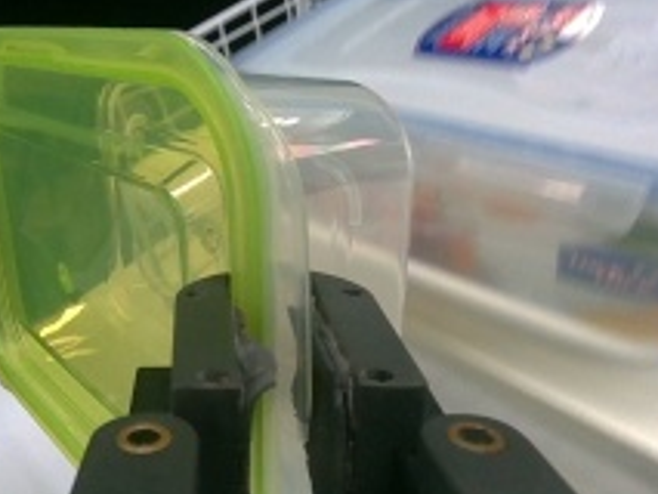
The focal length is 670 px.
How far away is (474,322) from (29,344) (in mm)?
151

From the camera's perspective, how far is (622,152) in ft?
0.62

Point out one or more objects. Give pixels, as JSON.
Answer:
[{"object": "lid", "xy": [100, 214]}]

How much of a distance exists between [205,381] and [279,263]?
23 millimetres

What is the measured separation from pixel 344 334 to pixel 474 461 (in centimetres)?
2.4

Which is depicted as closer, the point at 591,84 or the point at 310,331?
the point at 310,331

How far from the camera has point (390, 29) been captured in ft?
0.91

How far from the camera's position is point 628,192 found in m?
0.18

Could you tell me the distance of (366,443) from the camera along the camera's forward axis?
0.249 ft

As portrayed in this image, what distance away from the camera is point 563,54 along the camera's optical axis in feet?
0.76

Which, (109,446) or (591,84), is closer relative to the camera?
(109,446)

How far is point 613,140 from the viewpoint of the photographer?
0.19 m

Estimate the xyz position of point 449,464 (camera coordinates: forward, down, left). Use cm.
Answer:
(6.7, 2.1, -1.2)

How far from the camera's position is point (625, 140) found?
0.631 ft

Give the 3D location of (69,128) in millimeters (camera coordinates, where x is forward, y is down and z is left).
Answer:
(160, -30, 64)

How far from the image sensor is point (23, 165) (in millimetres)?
179

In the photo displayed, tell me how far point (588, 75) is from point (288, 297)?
6.34 inches

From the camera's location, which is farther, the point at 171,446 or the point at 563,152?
the point at 563,152
